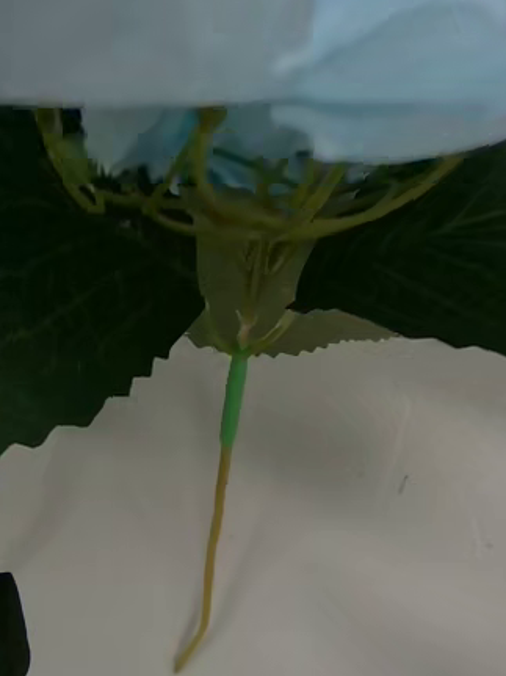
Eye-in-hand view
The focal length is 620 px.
**Question:** Say the depth of the spot at pixel <390, 383>. In centimeters, please. Return JSON.
**Answer:** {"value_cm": 19.3}

**Question:** what depth is the spot at pixel <108, 403> at
In centimeters, please. Return JSON.
**Answer:** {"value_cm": 23.4}

**Question:** What's the camera's distance to the spot at pixel <299, 447> in centimeters? Return JSON.
**Answer:** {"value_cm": 21.1}

**Question:** For my depth test, please say which of the spot at pixel <331, 330> and the spot at pixel <262, 579> is the farther object. Return JSON.
**Answer:** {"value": "spot at pixel <262, 579>"}

**Question:** Estimate depth: the spot at pixel <207, 469>. In centimeters, please. Return JSON.
**Answer:** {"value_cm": 22.7}

**Question:** I'd like the distance from the camera to the spot at pixel <226, 452>. In centimeters, please. Return JSON.
**Answer:** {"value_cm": 22.2}

